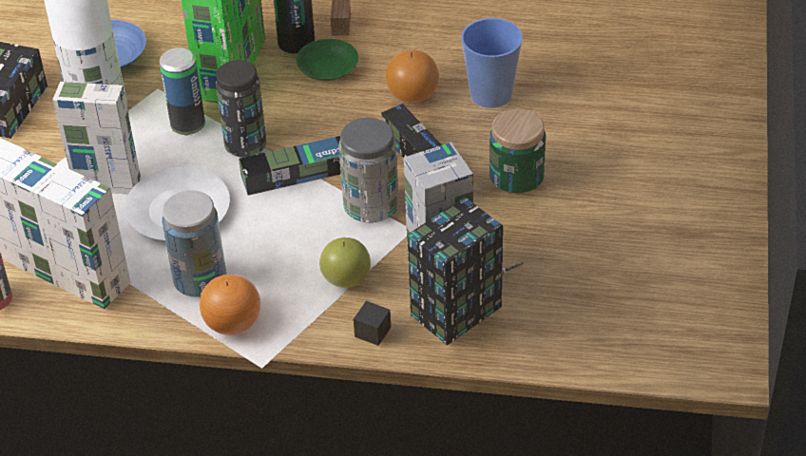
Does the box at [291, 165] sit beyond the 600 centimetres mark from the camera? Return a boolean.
False
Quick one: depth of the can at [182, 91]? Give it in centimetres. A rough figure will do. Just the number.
249
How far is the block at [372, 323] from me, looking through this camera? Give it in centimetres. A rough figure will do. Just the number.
224
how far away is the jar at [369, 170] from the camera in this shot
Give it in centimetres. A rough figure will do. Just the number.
234
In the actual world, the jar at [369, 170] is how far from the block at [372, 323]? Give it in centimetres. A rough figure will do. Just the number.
23
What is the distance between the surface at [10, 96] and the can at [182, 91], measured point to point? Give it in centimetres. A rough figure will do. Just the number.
27
